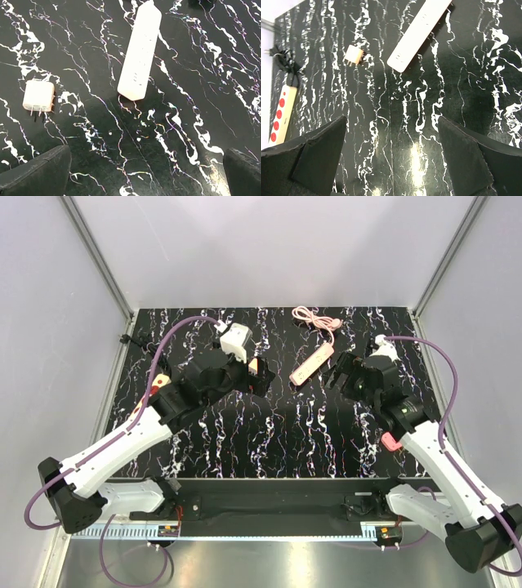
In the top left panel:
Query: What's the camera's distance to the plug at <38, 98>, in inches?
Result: 16.6 in
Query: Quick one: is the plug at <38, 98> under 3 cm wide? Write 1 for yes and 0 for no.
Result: 0
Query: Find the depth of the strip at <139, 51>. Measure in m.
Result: 0.487 m
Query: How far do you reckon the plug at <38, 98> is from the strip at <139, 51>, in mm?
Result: 193 mm
